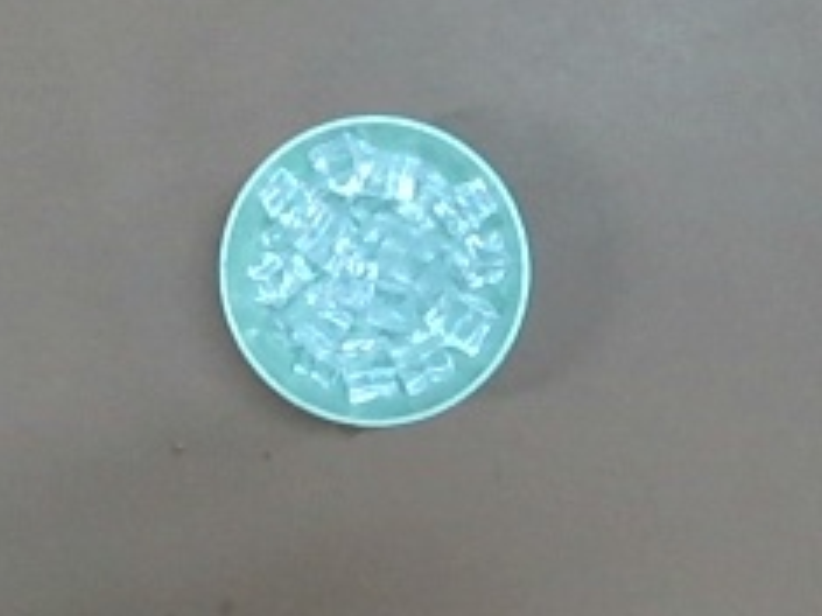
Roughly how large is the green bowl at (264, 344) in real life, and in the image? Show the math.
Physical size ≈ 13.5 cm
Edge pixels: (376, 117), (376, 425)
Size in pixels = 425 - 117 = 308 px
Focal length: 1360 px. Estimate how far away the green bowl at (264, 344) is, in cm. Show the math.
Depth = focal length · physical size / size in pixels = 1360 · 13.5 / 308 = 59.6 cm
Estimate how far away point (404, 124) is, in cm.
58.3
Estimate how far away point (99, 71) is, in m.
0.636
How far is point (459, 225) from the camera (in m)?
0.595
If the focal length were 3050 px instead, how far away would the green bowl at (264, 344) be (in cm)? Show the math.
Depth = focal length · physical size / size in pixels = 3050 · 13.5 / 308 = 133.7 cm
